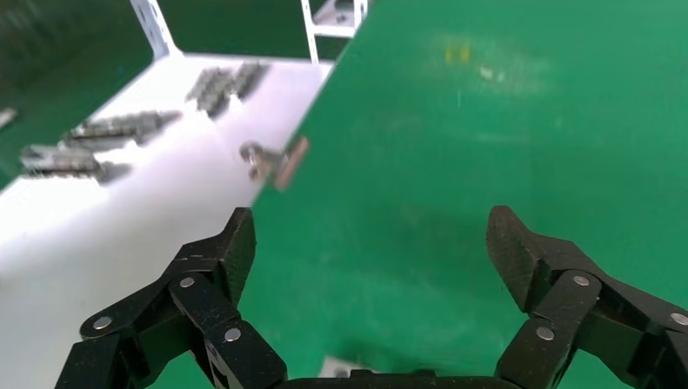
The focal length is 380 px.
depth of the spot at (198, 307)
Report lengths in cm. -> 9.8 cm
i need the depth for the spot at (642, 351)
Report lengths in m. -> 0.095 m
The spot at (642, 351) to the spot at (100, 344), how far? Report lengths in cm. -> 13.3 cm
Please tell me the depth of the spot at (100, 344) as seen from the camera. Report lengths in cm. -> 8.7 cm
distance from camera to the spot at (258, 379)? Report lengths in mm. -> 78 mm
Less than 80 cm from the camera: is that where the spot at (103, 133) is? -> yes
